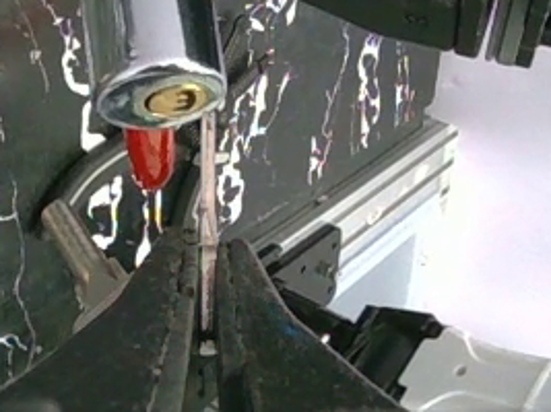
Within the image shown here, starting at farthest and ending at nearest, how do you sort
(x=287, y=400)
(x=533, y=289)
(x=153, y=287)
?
(x=533, y=289), (x=153, y=287), (x=287, y=400)

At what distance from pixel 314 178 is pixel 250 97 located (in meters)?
0.122

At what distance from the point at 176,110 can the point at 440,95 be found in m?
0.655

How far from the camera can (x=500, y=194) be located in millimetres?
797

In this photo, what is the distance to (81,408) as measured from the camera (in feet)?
0.255

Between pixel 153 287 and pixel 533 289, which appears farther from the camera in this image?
pixel 533 289

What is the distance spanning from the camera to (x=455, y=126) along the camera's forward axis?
79.5 cm

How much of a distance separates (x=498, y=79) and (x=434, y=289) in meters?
0.234

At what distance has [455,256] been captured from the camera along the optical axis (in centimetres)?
85.7

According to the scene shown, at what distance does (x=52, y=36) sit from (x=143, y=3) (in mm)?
242

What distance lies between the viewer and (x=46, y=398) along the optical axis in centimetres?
7.8

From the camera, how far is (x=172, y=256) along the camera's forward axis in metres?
0.128

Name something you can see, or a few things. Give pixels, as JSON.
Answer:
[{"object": "thin silver key", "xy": [207, 188]}]

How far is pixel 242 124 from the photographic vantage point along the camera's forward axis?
1.733ft

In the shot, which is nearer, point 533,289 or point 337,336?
point 337,336

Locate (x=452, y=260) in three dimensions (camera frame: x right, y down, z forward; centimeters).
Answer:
(16.6, 5.0, 86.1)

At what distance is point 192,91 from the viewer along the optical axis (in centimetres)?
15.5

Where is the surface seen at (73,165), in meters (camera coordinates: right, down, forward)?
(-0.096, -0.019, 0.419)
